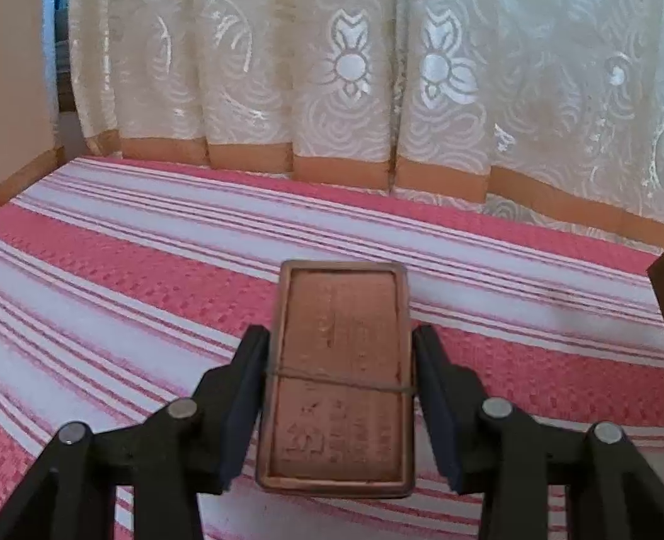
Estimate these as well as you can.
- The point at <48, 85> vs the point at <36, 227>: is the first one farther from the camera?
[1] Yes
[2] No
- 1
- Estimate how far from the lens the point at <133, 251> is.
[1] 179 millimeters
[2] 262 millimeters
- 2
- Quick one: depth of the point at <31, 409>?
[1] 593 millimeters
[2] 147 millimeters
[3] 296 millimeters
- 2
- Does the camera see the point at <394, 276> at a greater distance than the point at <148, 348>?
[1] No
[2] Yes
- 1
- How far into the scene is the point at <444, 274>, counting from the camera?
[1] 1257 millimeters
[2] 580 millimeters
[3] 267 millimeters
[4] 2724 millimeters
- 3
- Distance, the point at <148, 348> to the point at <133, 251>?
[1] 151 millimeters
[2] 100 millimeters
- 2
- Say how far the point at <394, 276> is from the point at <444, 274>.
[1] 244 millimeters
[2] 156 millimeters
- 2
